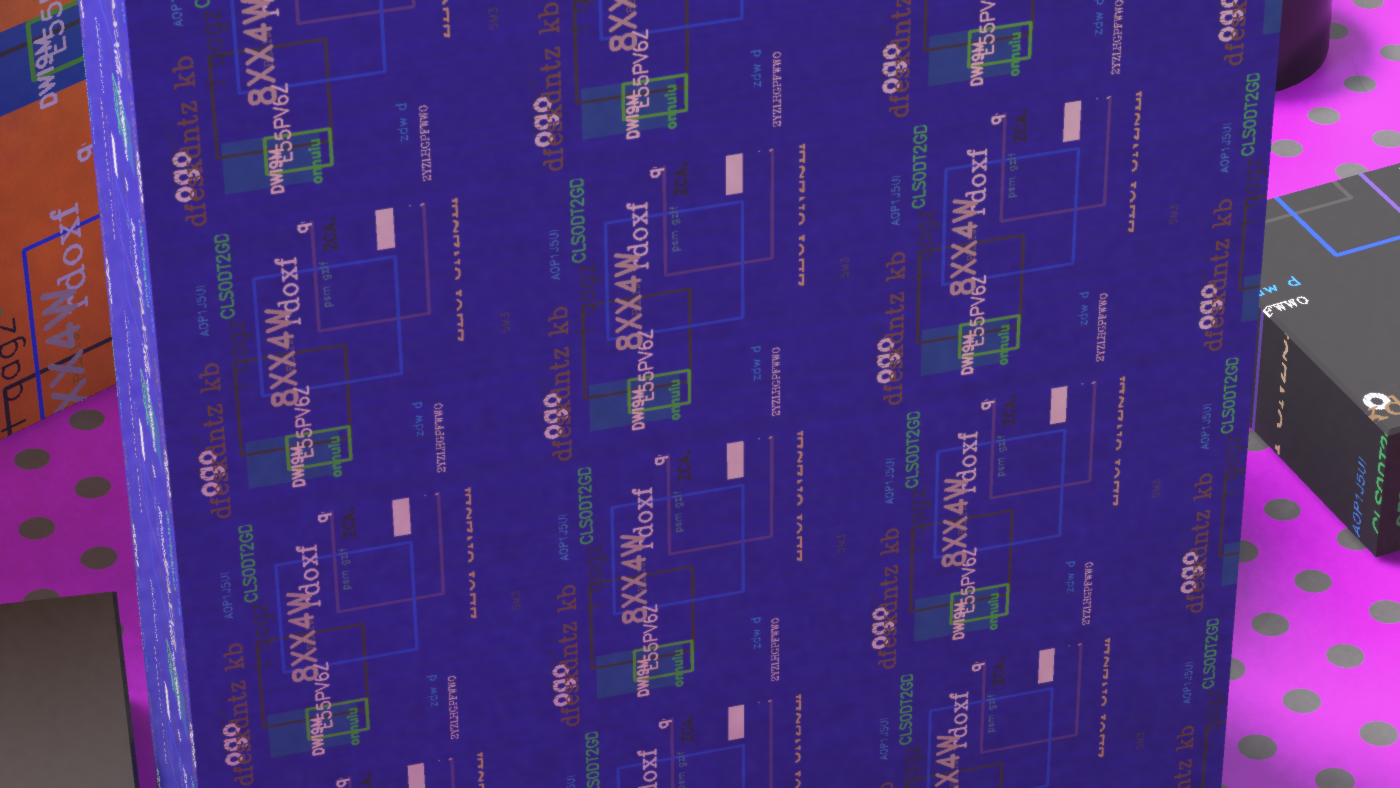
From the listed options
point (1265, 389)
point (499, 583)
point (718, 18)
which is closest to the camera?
point (718, 18)

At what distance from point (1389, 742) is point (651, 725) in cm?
15.0

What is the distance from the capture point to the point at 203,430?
0.664 meters

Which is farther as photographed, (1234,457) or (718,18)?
(1234,457)

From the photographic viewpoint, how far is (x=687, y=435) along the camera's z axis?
688 mm

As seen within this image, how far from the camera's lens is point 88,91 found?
69.1cm

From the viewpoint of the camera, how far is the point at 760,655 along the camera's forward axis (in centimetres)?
71.7

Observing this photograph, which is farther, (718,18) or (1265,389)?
(1265,389)

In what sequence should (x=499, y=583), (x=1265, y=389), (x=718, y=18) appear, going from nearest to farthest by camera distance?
1. (x=718, y=18)
2. (x=499, y=583)
3. (x=1265, y=389)

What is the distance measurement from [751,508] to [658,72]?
0.081 metres

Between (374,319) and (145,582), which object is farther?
(145,582)

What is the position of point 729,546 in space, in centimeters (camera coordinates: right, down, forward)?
(0.4, 2.3, 70.2)

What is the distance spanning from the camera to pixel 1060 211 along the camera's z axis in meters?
0.683

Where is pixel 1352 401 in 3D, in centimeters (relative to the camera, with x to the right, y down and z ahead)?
(11.8, 0.1, 83.1)

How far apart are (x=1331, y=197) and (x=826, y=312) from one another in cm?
22.8

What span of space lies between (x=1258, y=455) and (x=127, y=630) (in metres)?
0.213

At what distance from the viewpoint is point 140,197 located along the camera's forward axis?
0.642m

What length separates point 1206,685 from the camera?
74.6cm

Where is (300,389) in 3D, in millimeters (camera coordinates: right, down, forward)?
(-58, -1, 664)

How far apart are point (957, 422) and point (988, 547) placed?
2.6cm

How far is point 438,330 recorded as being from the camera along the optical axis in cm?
66.5

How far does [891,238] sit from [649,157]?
4.2 cm

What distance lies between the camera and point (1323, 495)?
0.851 m
